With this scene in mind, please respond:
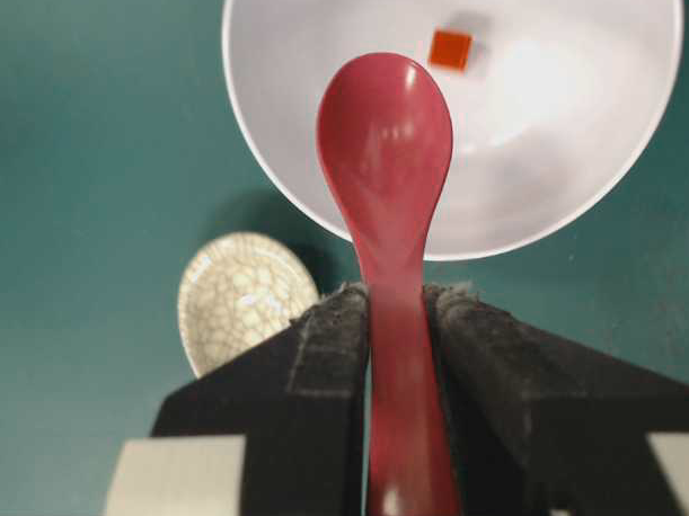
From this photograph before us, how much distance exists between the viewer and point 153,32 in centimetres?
33.3

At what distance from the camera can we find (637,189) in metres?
0.309

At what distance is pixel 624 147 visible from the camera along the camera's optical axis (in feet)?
0.822

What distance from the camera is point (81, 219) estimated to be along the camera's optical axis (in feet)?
1.134

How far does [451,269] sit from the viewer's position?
0.323 metres

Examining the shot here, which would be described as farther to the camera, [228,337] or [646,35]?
[228,337]

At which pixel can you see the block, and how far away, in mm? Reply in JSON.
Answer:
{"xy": [451, 49], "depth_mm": 293}

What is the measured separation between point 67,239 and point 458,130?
7.47 inches

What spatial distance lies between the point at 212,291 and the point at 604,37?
0.188 meters

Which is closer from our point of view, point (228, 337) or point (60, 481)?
point (228, 337)

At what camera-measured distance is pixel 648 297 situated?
312 millimetres

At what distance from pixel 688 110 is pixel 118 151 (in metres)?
0.249

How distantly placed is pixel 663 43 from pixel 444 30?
8.3 cm

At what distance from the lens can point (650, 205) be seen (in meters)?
0.309

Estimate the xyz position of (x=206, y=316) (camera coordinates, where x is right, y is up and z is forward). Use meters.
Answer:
(-0.061, -0.026, 0.324)

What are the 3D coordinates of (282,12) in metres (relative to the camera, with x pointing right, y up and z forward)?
(-0.024, 0.094, 0.281)

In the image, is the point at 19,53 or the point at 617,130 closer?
the point at 617,130

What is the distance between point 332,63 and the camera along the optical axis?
0.302 metres

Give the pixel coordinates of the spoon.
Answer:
(386, 144)
